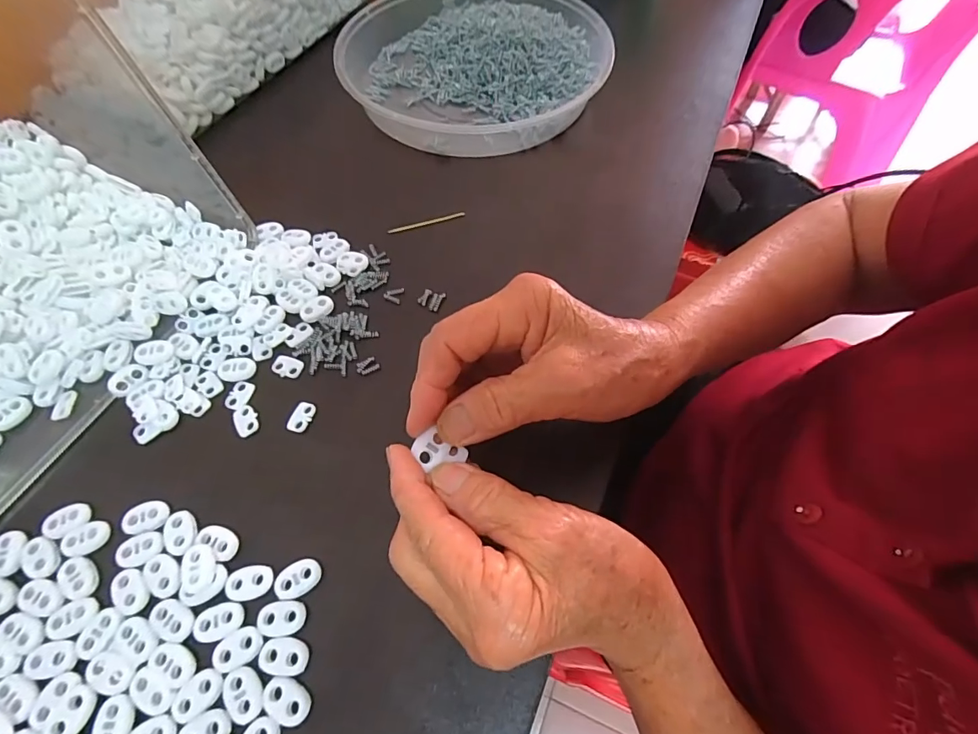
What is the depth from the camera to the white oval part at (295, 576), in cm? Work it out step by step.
Edge pixels: (275, 594), (320, 565)
True size across the line of sight ≈ 2.7 cm
Apparent size = √((320 - 275)² + (594 - 565)²) = 54 px
Focal length ≈ 470 px
Distance from the camera = focal length · true size / apparent size = 470 · 2.7 / 54 = 23.5 cm
